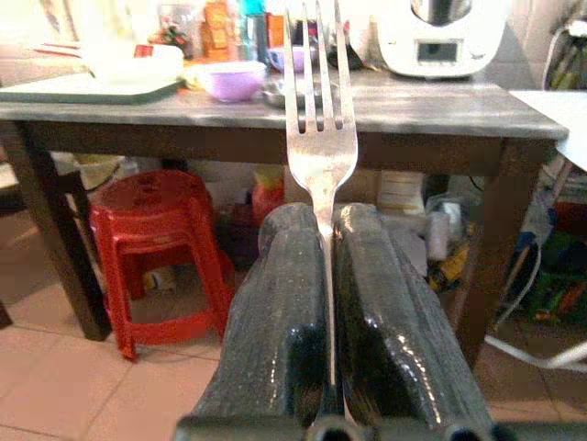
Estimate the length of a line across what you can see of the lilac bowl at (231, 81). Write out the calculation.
Physical size ≈ 12.7 cm
Edge pixels: (200, 81), (263, 81)
Size in pixels = 263 - 200 = 63 px
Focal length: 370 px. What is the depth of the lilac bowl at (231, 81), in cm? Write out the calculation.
Distance = focal length · physical size / size in pixels = 370 · 12.7 / 63 = 74.6 cm
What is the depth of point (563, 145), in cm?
53.6
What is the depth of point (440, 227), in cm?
111.5
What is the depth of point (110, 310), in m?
1.027
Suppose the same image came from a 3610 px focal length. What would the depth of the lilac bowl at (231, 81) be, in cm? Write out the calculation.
Distance = focal length · physical size / size in pixels = 3610 · 12.7 / 63 = 727.7 cm
